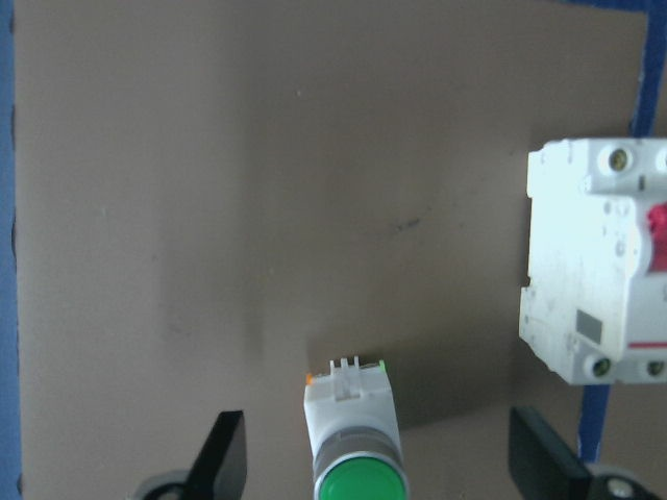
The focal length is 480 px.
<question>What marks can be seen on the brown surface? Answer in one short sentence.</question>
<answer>The brown surface has a small dark smudge and a few tiny specks.</answer>
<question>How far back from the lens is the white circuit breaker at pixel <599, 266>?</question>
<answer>approximately 139 millimeters</answer>
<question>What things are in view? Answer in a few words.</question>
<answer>A white circuit breaker, a green push button, blue tape, black gripper fingers and a brown surface.</answer>
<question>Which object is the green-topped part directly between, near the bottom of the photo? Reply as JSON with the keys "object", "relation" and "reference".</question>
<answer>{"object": "green-topped part", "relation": "between", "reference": "black gripper fingers"}</answer>
